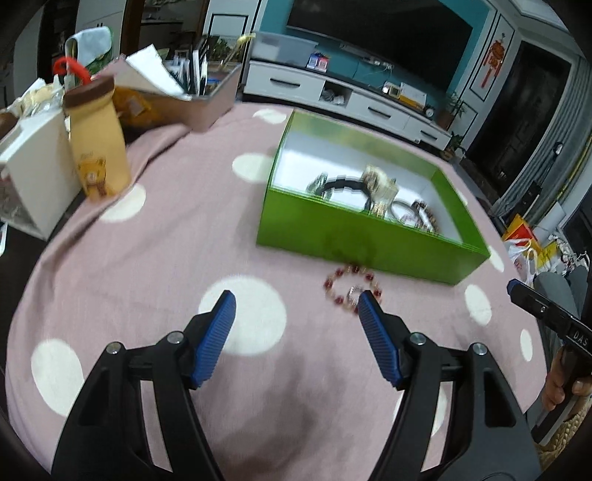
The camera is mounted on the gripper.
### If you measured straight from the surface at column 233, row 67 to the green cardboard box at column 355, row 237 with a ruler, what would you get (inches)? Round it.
16

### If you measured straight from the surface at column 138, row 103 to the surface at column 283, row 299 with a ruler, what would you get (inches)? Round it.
13

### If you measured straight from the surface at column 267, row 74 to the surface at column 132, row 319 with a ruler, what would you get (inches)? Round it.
71

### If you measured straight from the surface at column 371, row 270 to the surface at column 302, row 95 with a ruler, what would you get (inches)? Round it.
69

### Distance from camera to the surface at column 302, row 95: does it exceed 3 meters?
no

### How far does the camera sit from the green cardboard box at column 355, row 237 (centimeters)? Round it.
20

